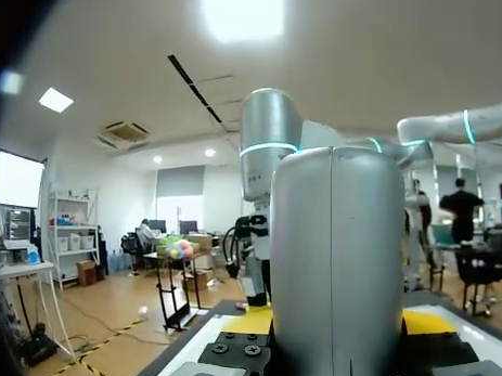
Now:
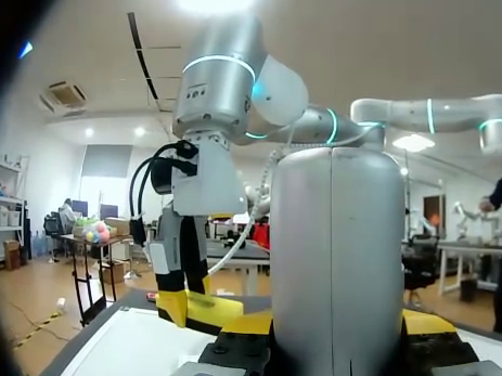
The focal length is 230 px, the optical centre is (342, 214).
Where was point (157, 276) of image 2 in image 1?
[248, 297]
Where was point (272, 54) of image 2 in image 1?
[323, 66]
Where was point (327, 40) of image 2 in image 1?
[372, 44]
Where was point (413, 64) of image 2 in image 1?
[461, 53]
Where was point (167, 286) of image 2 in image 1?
[254, 303]
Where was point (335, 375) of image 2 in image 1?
moved
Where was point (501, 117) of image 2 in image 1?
out of view
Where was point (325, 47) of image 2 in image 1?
[372, 51]
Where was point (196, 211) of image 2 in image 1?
[273, 255]
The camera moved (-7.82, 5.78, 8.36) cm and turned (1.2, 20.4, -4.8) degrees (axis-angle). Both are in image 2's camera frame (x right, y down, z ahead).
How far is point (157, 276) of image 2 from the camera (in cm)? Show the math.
Same point in image 1: (248, 297)
Lens distortion: too large to triangulate
Estimated depth ≈ 17.2 cm
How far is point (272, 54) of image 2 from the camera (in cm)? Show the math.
Same point in image 1: (323, 66)
Lens distortion: too large to triangulate
Estimated depth ≈ 188.2 cm
